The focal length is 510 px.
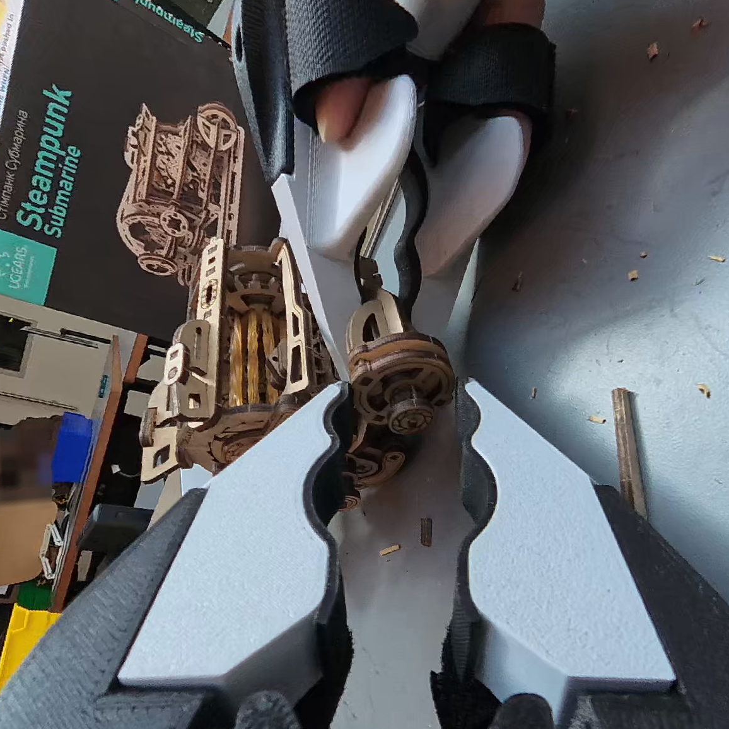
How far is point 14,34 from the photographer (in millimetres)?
422

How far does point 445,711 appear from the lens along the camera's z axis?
0.135 meters

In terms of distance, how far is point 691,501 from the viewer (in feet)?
0.321

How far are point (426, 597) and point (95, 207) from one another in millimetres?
332

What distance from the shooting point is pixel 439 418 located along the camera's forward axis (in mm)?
179

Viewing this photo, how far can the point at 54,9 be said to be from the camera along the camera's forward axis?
33.0cm

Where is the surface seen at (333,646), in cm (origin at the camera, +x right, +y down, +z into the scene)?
(-0.4, 4.2, 7.1)

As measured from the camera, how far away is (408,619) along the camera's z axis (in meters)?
0.161

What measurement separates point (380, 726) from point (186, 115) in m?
0.370

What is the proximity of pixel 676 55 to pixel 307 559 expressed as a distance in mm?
156

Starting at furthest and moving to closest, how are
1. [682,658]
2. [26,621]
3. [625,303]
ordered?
[26,621]
[625,303]
[682,658]

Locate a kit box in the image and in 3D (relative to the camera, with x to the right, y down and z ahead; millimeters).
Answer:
(110,140), at (-156, -134, 357)

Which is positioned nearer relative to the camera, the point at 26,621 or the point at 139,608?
the point at 139,608

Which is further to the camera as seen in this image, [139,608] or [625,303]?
[625,303]

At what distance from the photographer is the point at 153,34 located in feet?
1.145

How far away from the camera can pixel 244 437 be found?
0.497 feet

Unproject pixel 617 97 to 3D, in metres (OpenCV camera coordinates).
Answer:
(0.074, -0.075, 0.153)

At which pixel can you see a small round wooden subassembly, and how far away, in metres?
(402,382), 0.136 metres
